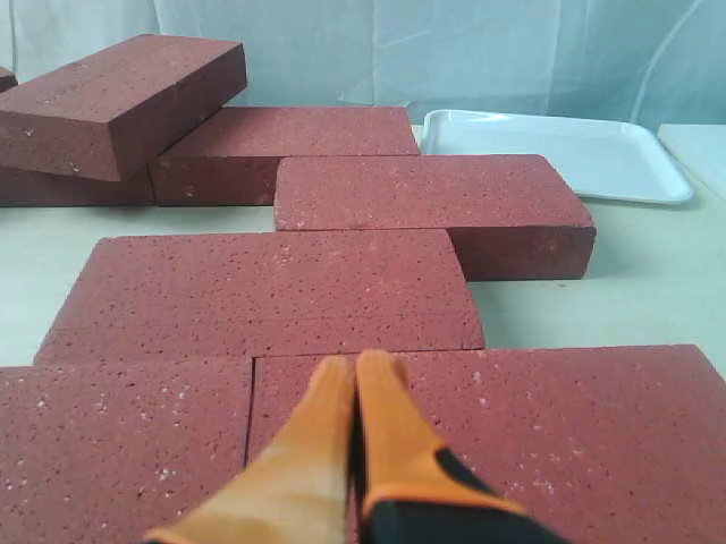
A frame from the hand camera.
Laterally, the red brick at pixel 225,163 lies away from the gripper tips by 11 centimetres to the left.
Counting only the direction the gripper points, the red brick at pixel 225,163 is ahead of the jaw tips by 38 centimetres.
